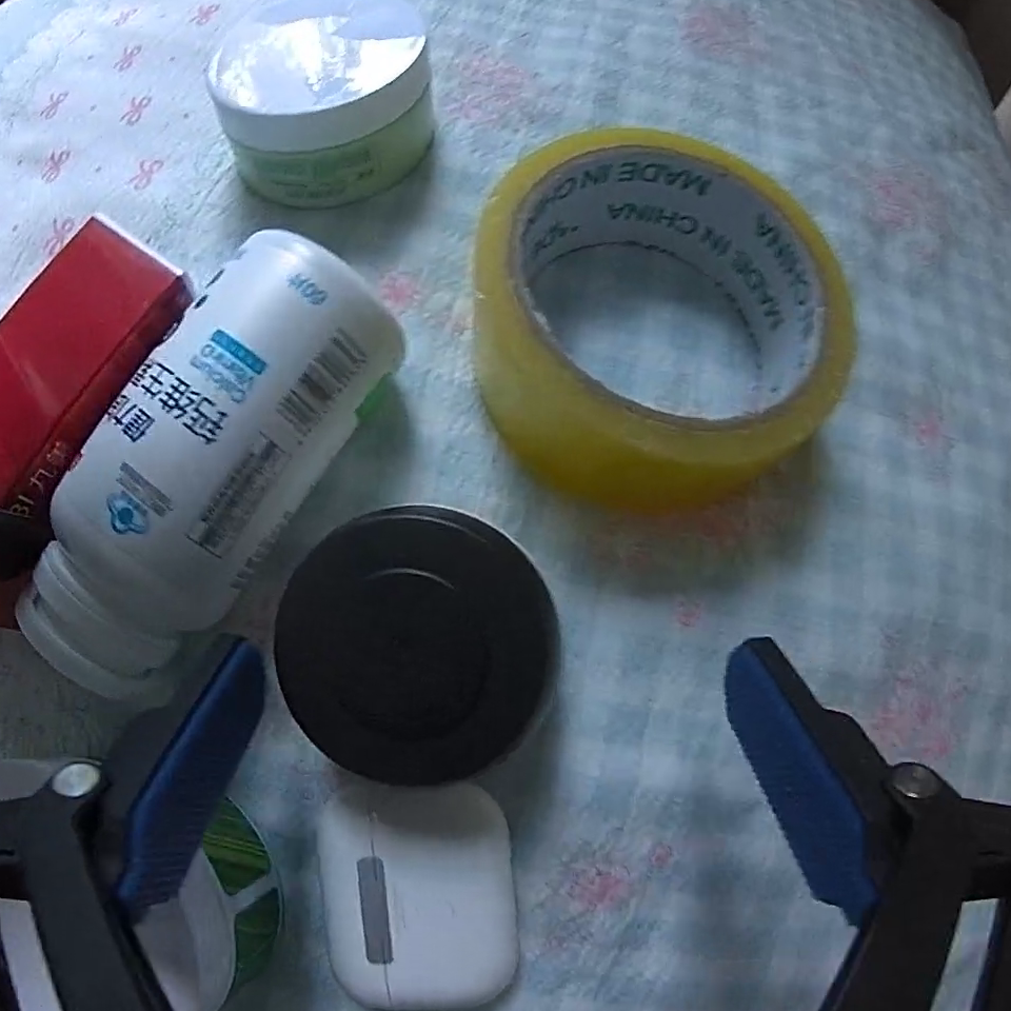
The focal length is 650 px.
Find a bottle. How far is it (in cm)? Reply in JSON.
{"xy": [217, 435], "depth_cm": 12.6}
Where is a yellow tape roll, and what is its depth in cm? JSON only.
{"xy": [662, 313], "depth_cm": 18.5}
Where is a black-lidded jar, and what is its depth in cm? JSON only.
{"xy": [416, 670], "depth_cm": 12.2}
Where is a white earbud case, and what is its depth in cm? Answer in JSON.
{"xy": [420, 896], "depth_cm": 12.5}
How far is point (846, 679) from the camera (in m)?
0.159
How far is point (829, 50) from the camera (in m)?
0.245
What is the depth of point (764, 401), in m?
0.162
